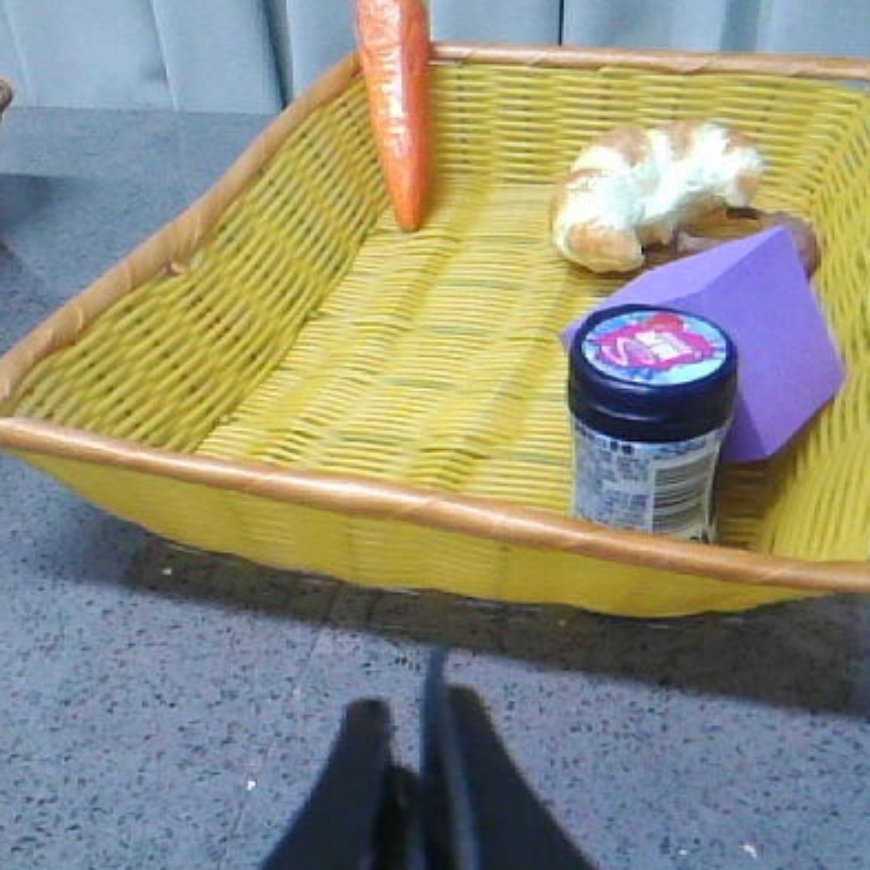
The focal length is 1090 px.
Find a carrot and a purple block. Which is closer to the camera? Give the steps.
Carrot: at (393, 29), depth ≈ 56.0 cm
Purple block: at (749, 285), depth ≈ 35.6 cm
Compare the depths: 35.6 < 56.0
Closer: purple block
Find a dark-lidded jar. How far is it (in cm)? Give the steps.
Location: (651, 367)
Opposite edges: (569, 407), (725, 431)
Span in the image = √((725 − 569)² + (431 − 407)²) = 158 px
Actual span ≈ 4.4 cm
Depth = focal length × actual span ÷ span in the image = 1090 × 4.4 ÷ 158 = 30.4 cm
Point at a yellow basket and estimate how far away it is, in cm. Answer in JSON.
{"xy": [300, 385], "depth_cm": 46.1}
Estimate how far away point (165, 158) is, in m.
0.72
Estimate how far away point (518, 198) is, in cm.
59.5
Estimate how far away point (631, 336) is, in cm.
31.9
